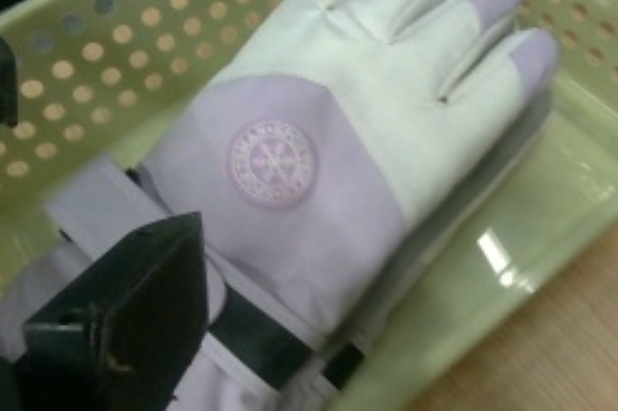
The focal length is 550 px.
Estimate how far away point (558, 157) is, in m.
0.253
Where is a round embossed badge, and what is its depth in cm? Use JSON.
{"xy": [271, 152], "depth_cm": 18.3}
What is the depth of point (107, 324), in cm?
6.1
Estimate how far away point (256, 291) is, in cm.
17.4
